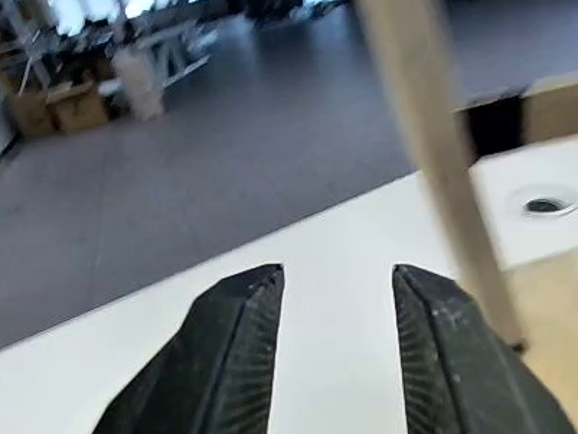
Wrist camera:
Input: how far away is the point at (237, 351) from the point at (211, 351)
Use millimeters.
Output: Close to 4 millimeters.
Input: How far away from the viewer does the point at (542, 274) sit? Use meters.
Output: The point at (542, 274) sits about 0.246 meters away.
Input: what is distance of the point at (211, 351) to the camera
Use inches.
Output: The point at (211, 351) sits about 2.6 inches away.
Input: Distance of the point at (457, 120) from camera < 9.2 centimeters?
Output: no
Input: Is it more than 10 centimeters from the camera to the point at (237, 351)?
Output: no
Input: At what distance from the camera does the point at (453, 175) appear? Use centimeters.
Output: Estimated at 14.9 centimeters.
